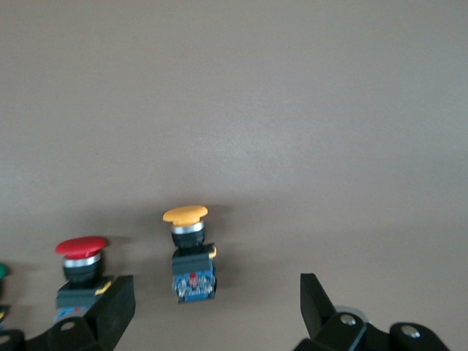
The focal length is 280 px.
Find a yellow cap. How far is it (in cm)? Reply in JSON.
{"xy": [186, 216], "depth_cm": 24.6}
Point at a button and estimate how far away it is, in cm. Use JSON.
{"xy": [86, 246], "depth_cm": 24.3}
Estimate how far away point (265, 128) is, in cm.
26.9
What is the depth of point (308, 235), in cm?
27.2
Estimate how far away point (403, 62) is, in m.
0.274
